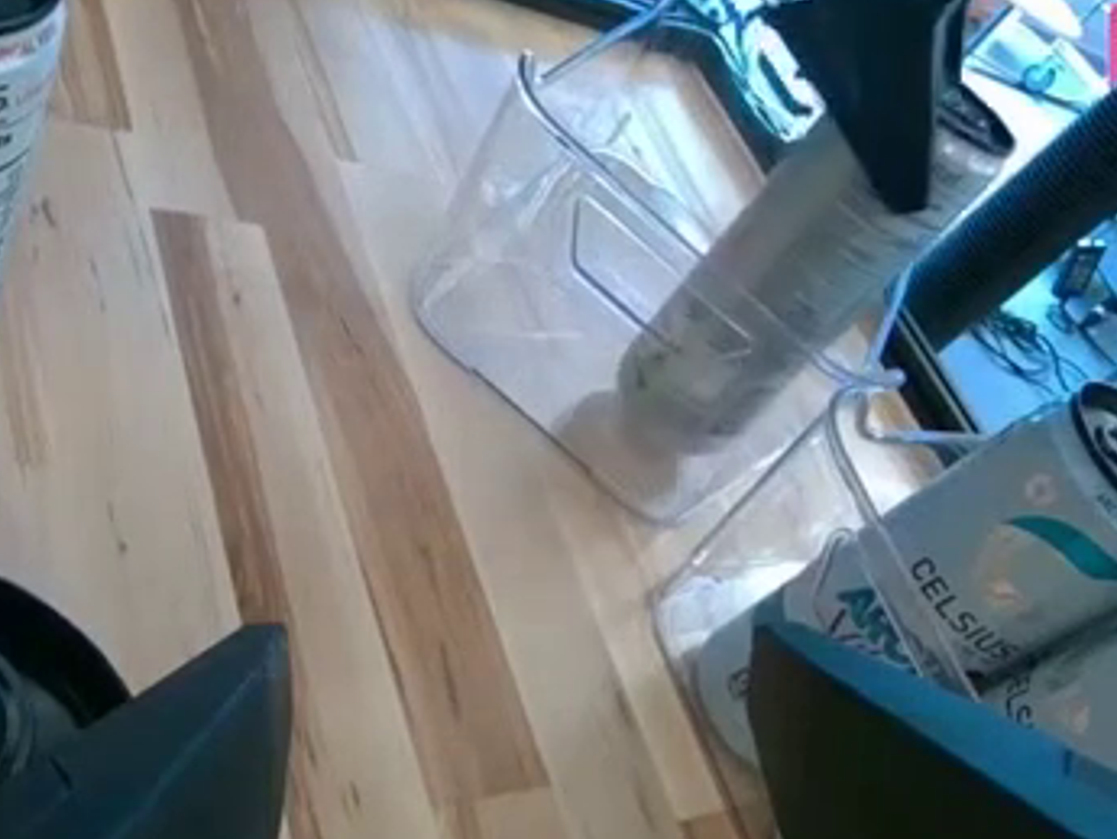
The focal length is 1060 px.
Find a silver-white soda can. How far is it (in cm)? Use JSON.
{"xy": [1076, 516], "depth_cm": 26.0}
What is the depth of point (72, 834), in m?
0.063
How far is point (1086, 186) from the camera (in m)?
1.491
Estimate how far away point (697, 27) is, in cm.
69.5
